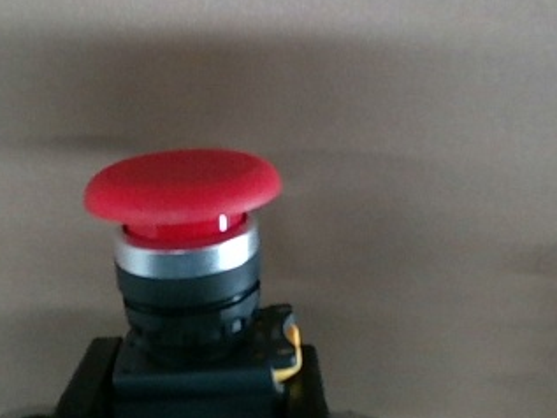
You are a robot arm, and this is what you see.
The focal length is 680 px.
longest extent of the red cap at x=174, y=199: 37mm.
the red cap at x=174, y=199 distance from lens: 127mm.
